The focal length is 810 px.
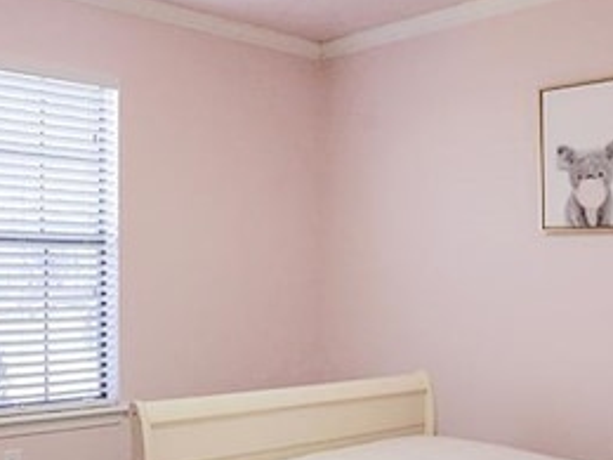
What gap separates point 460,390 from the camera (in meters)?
4.01

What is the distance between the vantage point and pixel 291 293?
14.9 feet

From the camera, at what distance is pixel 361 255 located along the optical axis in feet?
14.8

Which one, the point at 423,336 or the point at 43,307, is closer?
the point at 43,307

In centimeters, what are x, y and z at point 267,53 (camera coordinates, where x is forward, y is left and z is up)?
(449, 22, 98)

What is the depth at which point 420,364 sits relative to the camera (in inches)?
166

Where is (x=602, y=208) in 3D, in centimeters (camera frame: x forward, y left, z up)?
(353, -124, 9)

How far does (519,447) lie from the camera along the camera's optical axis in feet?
12.3

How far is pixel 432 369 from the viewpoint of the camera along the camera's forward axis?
4151 millimetres

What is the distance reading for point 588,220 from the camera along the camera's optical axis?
3.57 meters

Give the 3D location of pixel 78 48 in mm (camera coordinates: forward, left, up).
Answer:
(3687, 1057, 839)

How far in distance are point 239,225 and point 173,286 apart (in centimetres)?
53

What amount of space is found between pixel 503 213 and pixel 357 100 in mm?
1156

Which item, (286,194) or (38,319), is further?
(286,194)

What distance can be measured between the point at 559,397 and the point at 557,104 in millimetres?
1292

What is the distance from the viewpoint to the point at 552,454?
144 inches

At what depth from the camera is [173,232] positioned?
13.1ft

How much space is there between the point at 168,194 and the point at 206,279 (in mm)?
486

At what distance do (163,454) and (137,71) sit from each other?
2044 millimetres

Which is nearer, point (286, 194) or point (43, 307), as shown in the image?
point (43, 307)

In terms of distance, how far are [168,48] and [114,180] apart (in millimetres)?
749
